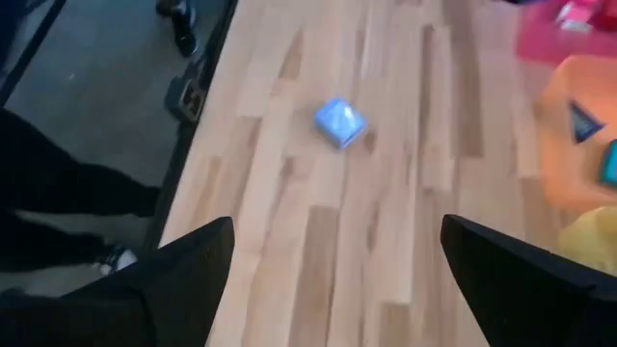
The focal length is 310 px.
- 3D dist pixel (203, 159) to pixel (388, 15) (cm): 38
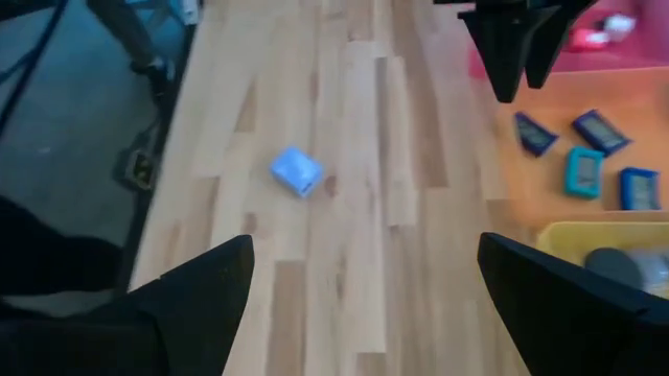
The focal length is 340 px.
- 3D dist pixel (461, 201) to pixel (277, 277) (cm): 25
